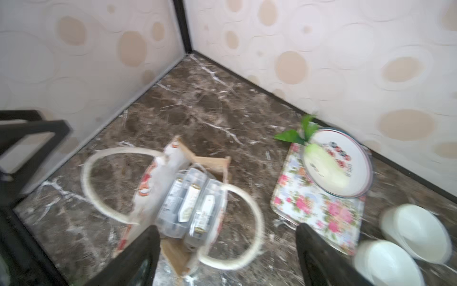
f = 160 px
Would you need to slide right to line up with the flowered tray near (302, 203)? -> Yes.
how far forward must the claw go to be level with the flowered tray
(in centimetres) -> 25.6 centimeters.
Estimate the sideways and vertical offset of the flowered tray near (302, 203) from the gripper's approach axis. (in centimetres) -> Right by 19.8 centimeters and down by 24.1 centimeters.
